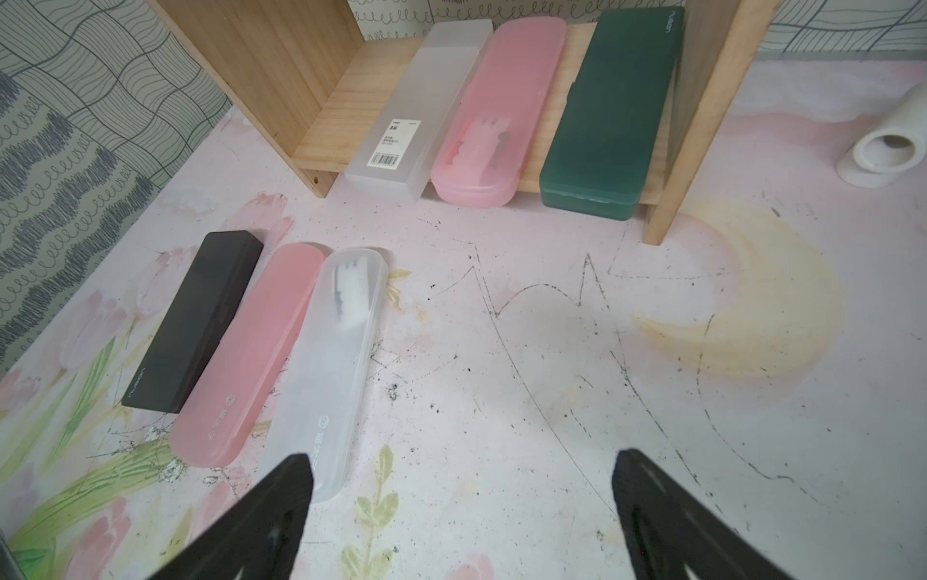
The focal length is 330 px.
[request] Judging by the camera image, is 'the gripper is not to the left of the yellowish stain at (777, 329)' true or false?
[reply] False.
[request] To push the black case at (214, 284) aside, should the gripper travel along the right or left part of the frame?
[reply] Left.
